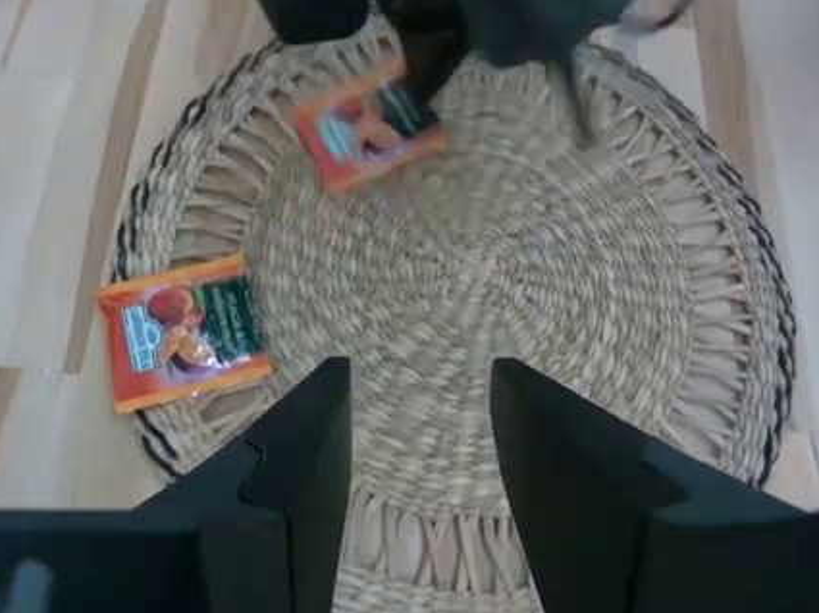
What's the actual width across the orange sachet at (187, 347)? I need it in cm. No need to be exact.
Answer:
Something like 7 cm.
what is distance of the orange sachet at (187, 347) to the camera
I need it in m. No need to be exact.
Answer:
Roughly 0.31 m from the viewpoint.
